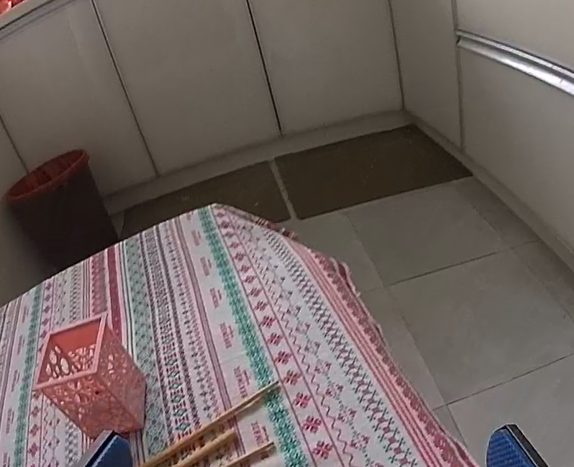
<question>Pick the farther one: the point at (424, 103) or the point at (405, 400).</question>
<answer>point at (424, 103)</answer>
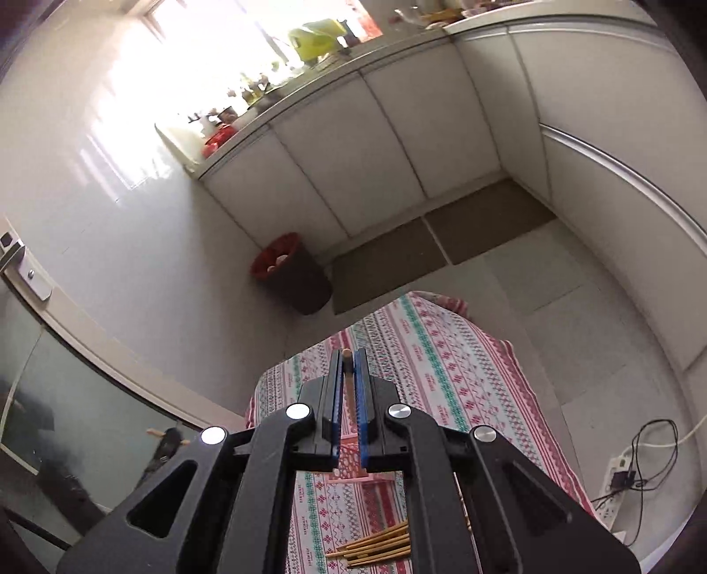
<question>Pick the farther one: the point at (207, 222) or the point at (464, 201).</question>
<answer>point at (464, 201)</answer>
